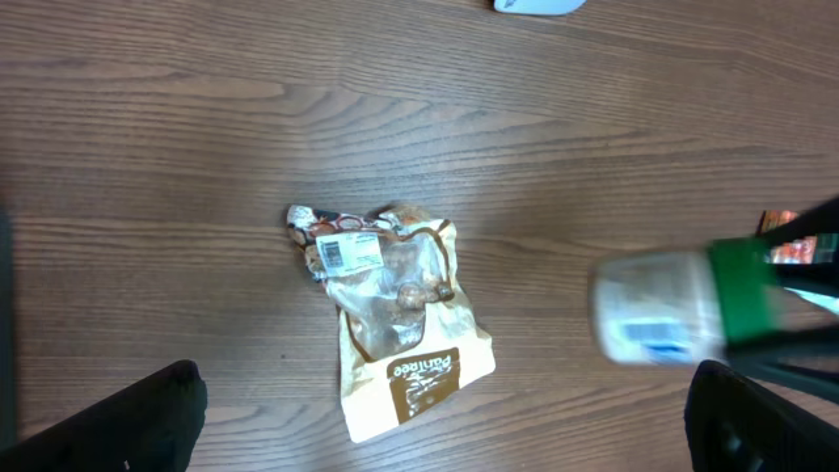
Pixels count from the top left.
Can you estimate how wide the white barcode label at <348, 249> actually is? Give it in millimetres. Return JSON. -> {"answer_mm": 48}
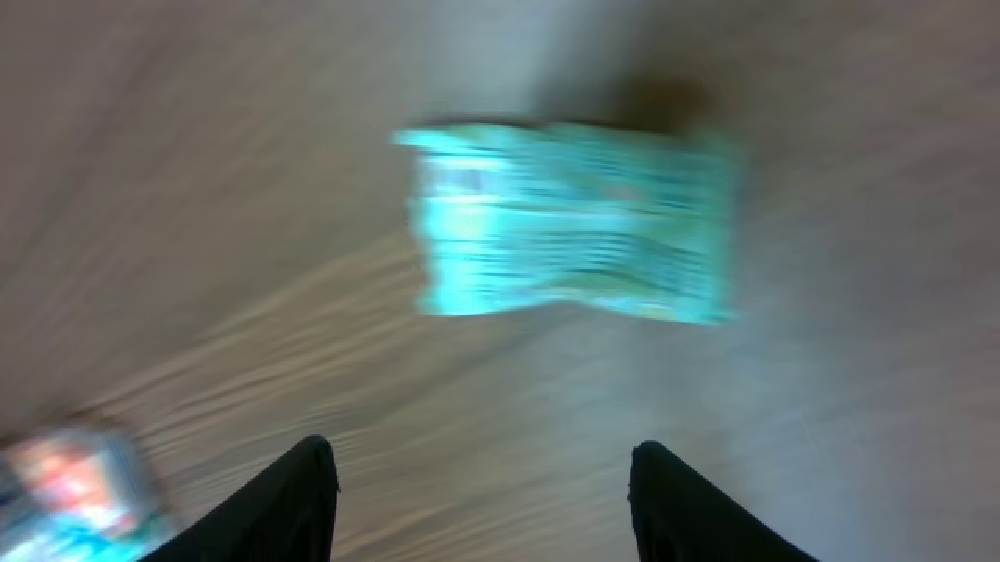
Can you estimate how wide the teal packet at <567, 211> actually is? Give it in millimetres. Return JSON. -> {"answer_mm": 67}
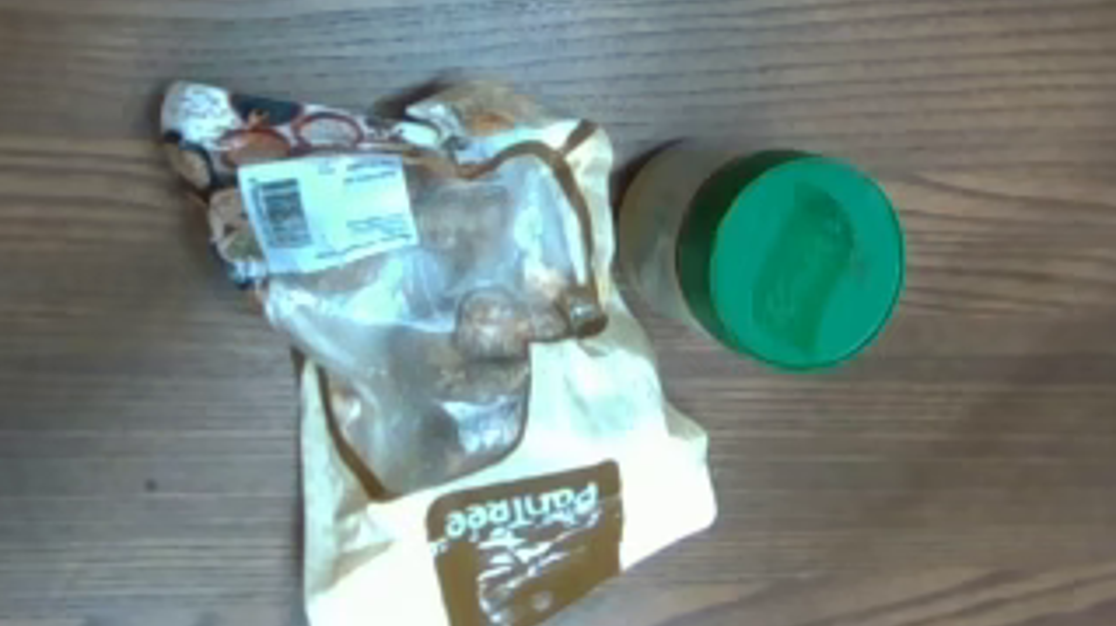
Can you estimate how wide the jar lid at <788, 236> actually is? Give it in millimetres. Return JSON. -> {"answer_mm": 68}
